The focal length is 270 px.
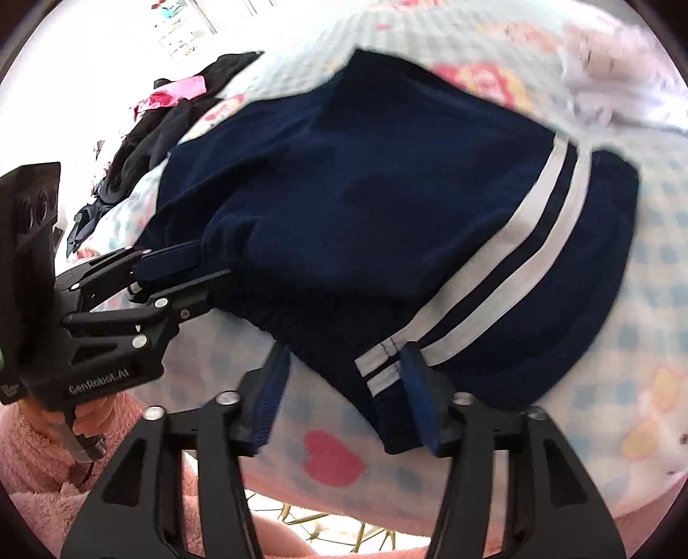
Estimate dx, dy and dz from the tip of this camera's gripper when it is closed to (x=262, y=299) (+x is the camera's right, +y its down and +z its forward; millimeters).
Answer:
(-47, -25, 19)

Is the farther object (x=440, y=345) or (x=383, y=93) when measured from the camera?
(x=383, y=93)

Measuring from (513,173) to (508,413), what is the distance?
138 mm

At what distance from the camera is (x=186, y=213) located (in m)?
0.181

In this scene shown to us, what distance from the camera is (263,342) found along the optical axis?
0.473 ft

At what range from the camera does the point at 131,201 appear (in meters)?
0.279

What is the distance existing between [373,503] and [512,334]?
107mm

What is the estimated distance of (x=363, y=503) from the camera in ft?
0.322

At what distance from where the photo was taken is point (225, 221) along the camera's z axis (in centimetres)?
15.3

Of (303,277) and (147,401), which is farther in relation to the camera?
(147,401)

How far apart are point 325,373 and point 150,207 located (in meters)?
0.292

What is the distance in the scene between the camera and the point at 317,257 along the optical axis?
131 mm

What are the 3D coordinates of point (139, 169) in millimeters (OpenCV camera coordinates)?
(-352, -191, 327)

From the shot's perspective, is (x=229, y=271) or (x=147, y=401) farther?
(x=147, y=401)

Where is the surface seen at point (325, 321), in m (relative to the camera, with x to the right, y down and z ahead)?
(-0.008, 0.021, 0.131)

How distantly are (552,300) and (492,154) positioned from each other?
0.337ft

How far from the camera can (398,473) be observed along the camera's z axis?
3.93 inches

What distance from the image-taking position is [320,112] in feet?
0.617

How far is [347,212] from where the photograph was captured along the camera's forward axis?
14.1 centimetres

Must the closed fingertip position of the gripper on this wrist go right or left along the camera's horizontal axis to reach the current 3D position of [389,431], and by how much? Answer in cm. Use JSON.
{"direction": "right", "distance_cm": 2.0}

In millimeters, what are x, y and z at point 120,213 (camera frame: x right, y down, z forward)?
(-315, -94, 266)

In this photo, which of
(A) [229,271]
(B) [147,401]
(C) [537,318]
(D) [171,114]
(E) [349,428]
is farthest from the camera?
(D) [171,114]

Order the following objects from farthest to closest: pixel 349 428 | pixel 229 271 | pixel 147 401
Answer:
pixel 147 401, pixel 229 271, pixel 349 428

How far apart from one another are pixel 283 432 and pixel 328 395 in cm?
3.6

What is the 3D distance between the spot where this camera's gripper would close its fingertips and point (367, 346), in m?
0.015

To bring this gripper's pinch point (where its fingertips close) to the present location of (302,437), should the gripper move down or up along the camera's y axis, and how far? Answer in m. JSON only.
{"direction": "down", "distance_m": 0.045}

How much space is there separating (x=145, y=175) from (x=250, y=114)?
0.769ft
